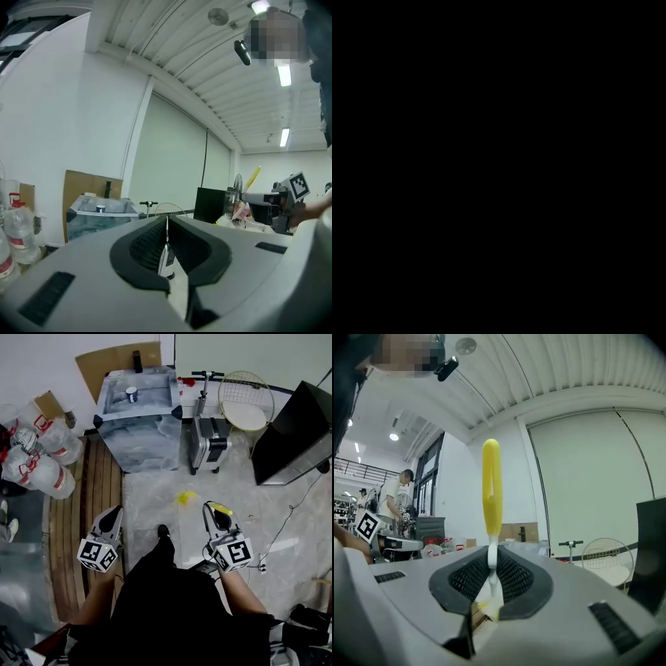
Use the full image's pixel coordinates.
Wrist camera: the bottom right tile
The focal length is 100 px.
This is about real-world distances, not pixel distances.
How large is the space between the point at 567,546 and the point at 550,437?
1.555 m

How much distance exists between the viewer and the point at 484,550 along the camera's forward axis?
9.5cm

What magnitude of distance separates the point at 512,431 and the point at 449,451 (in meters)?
1.737

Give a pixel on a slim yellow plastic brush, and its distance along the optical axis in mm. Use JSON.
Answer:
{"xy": [491, 483], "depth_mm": 84}

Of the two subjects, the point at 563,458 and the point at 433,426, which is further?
the point at 433,426

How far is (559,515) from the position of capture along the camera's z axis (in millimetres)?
1145

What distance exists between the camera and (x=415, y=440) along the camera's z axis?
342.4cm

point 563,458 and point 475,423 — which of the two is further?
point 475,423

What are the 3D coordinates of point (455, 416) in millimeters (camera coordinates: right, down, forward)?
(-831, -1608, 1408)

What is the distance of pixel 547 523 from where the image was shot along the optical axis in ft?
3.911

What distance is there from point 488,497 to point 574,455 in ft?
5.193

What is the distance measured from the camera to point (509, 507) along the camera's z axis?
4.277ft

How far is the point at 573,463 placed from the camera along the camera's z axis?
110.7 centimetres

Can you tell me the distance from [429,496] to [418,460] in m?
3.412

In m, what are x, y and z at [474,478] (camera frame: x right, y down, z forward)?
(-0.436, -0.382, 1.653)

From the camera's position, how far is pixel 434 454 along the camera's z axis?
346.9 cm

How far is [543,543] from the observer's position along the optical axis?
0.886 metres

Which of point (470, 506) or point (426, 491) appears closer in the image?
point (470, 506)
